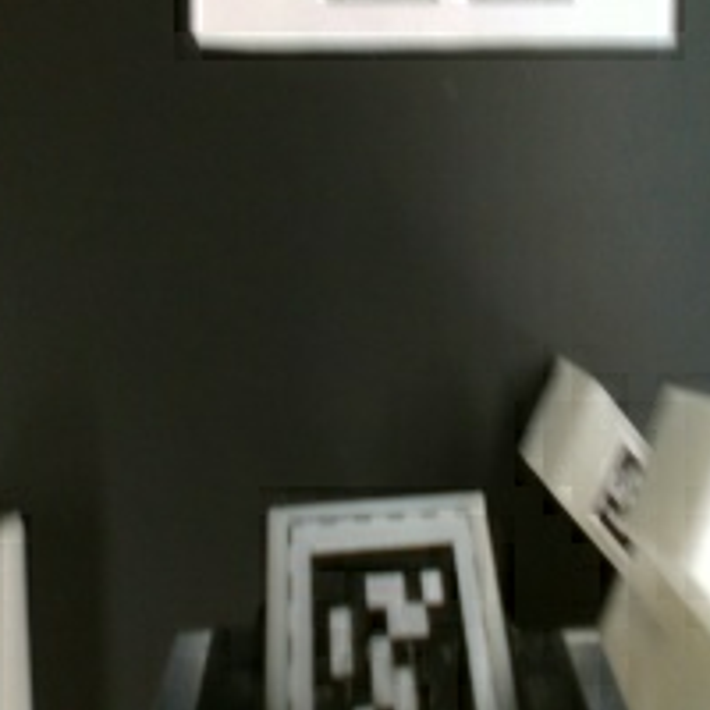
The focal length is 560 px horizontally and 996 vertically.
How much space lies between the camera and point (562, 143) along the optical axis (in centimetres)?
25.2

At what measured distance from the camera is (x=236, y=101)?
0.23 meters

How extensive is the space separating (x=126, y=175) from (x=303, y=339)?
0.263 ft

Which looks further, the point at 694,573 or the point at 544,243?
the point at 544,243

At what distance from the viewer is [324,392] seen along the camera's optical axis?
241 mm

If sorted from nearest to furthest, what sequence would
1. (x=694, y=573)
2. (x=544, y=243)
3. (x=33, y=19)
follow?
(x=694, y=573), (x=33, y=19), (x=544, y=243)

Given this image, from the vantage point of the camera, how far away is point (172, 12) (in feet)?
0.74

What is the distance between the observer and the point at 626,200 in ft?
0.85

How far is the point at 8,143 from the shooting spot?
219 millimetres

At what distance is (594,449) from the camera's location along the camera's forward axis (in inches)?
9.07

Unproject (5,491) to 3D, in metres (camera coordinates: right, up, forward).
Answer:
(-0.140, -0.031, 0.224)

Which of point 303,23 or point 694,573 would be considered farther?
point 303,23

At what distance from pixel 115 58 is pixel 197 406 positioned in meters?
0.08

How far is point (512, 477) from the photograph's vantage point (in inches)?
10.05

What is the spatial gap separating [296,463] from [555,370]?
0.12 m

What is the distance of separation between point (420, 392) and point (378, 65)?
0.266 feet

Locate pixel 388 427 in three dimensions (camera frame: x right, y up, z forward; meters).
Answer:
(0.015, -0.018, 0.246)

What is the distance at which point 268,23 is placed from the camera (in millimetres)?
232

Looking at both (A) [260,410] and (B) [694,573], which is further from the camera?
(A) [260,410]

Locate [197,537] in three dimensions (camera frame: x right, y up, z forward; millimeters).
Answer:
(-67, -44, 236)

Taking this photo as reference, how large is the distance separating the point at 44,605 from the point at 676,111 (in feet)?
0.99

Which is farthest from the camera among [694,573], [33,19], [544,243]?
[544,243]

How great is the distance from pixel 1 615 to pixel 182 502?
0.07 meters
